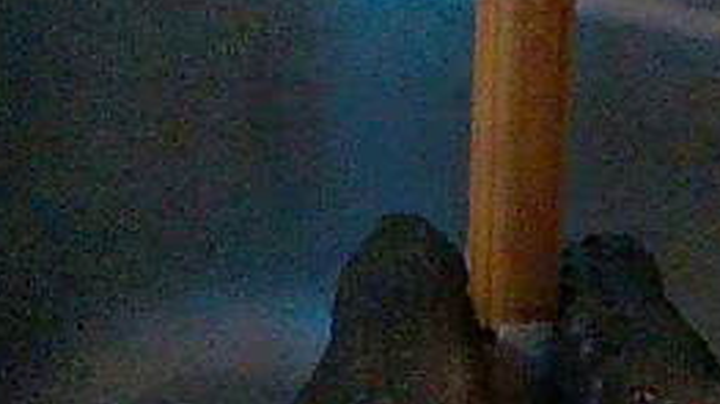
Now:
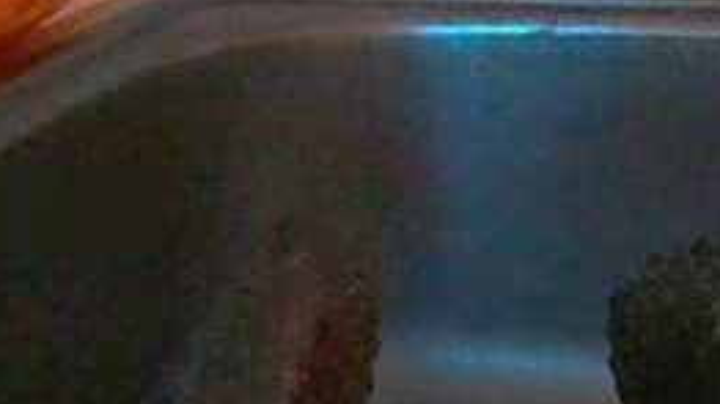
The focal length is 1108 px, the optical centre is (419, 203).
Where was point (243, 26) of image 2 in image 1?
out of view
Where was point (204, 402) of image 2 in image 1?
on the gripper
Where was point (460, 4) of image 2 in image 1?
out of view
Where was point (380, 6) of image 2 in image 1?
out of view
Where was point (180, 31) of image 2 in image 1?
out of view
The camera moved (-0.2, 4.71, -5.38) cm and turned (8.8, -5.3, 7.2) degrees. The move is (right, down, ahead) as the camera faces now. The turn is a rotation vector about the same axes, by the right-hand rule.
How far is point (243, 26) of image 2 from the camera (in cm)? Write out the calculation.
Same point in image 1: out of view, so can't triangulate
Depth by eye ≈ 45.0 cm
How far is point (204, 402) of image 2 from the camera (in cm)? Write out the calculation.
Same point in image 1: it moves with the camera, so can't triangulate
Depth by eye ≈ 7.3 cm
